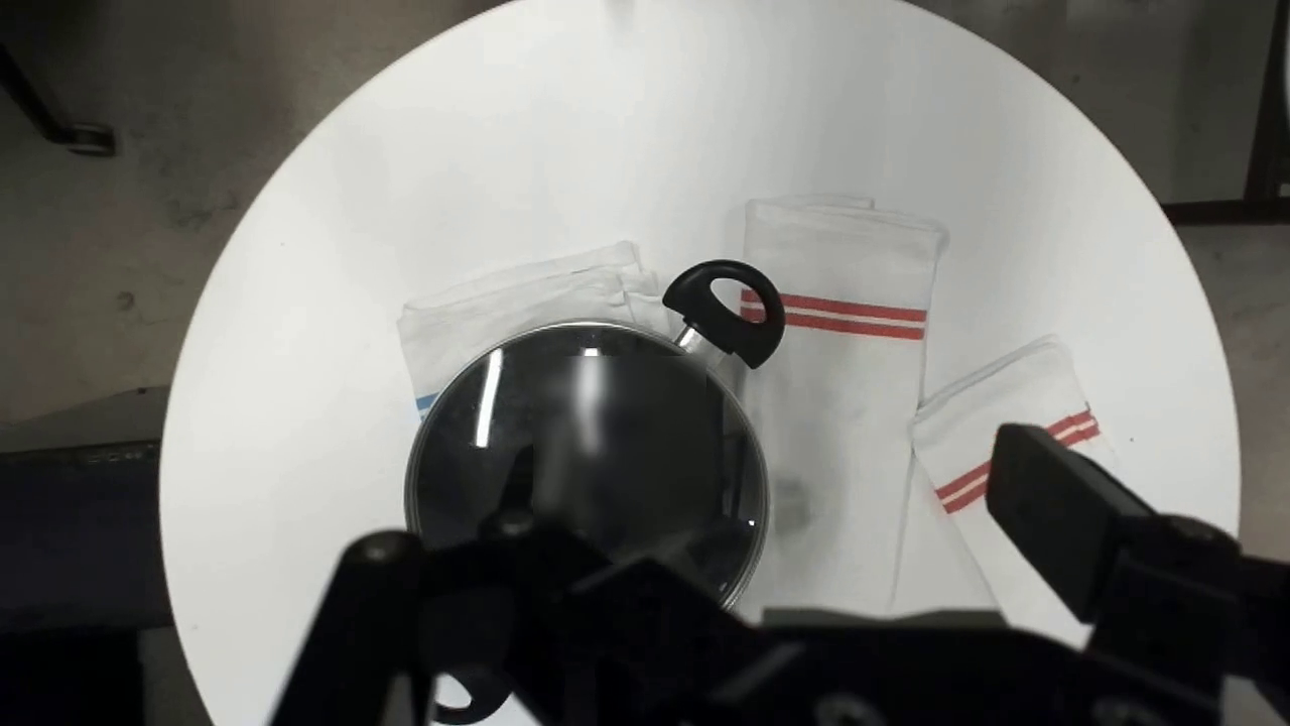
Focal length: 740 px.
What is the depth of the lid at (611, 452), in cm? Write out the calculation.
Actual size ~ 23.9 cm
Edges: (426, 417), (765, 482)
Size in the image = sqrt((765 - 426)**2 + (482 - 417)**2) = 345 px
Depth = focal length * actual size / size in the image = 740 * 23.9 / 345 = 51.3 cm
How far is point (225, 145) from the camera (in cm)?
125.3
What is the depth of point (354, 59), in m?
1.234
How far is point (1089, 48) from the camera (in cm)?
131.4
